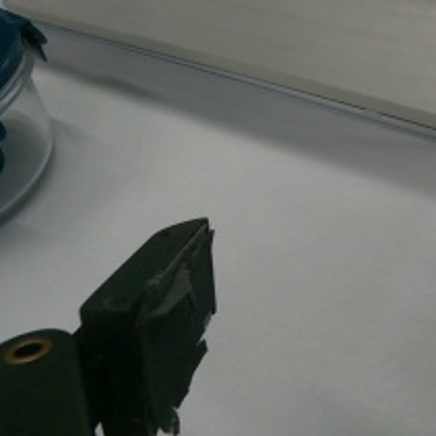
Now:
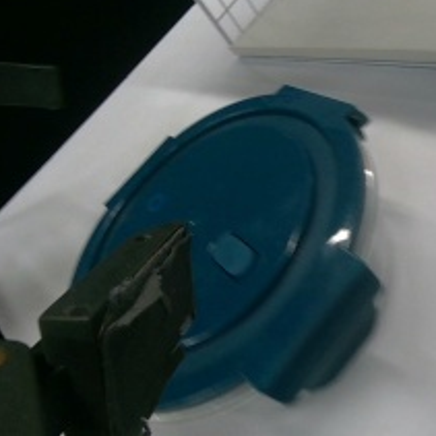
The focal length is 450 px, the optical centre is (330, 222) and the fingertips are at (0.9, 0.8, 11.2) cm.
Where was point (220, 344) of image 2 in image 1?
out of view
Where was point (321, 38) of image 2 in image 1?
[103, 19]
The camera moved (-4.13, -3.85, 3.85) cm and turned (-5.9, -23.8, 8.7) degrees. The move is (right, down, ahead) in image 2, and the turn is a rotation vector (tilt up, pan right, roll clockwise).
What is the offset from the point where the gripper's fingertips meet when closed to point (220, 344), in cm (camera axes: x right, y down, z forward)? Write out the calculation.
Match in image 1: out of view, so can't triangulate
Depth ~ 15.1 cm
Right of the camera = (x - centre x) * depth / focal length = (220 - 330) * 15.1 / 450 = -3.7 cm
Down from the camera = (y - centre y) * depth / focal length = (344 - 222) * 15.1 / 450 = 4.1 cm
From the fingertips = (right, down, depth) - fingertips = (-3.7, 4.1, 15.1) - (0.9, 0.8, 11.2) = (-4.6, 3.3, 3.9) cm
Between the fingers? no
